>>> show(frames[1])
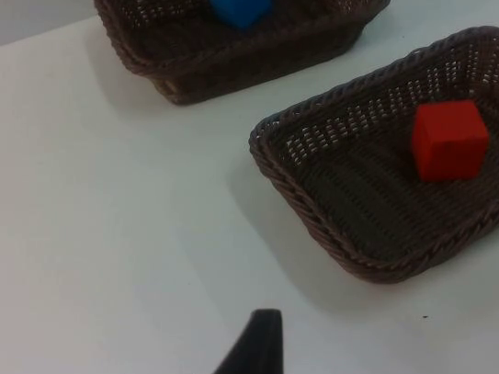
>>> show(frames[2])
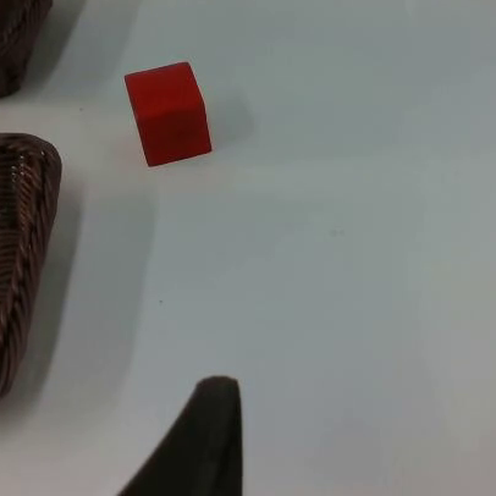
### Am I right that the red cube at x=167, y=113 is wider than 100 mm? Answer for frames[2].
no

